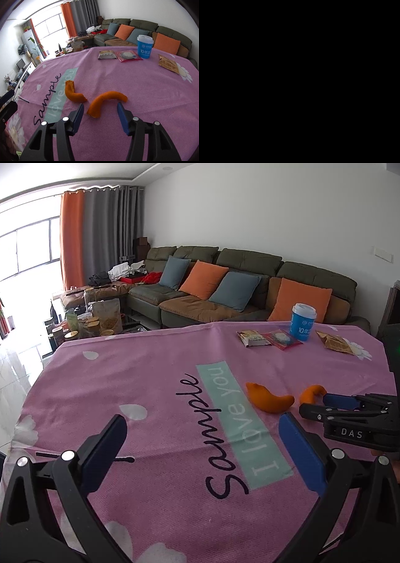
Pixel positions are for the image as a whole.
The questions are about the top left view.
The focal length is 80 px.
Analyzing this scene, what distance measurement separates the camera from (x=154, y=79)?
0.504ft

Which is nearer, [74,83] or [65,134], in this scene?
[65,134]

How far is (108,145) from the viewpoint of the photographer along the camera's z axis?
3.41 inches

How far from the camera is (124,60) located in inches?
8.50

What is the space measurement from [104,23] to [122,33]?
1.35m

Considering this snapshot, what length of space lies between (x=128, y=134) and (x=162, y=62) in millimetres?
243

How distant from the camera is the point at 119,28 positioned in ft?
4.59

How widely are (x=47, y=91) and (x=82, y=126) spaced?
5.79 inches

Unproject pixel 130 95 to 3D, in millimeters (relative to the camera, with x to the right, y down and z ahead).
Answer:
(59, 19, 138)

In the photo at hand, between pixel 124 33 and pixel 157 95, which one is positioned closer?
pixel 157 95

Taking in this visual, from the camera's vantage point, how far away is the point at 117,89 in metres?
0.15

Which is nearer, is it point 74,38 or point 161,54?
point 161,54

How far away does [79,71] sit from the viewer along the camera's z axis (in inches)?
8.34

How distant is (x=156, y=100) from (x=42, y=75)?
37.6cm

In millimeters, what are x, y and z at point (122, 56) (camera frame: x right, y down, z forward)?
(71, -95, 227)

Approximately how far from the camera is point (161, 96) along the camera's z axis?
0.401 ft

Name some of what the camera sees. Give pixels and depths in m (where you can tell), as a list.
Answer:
- pink tablecloth (137,86): 0.149 m
- brown wrapper (168,64)
- red wrapper (128,55): 0.228 m
- blue cup (144,46): 0.190 m
- grey wrapper (107,54): 0.237 m

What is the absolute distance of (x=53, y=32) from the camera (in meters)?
2.76
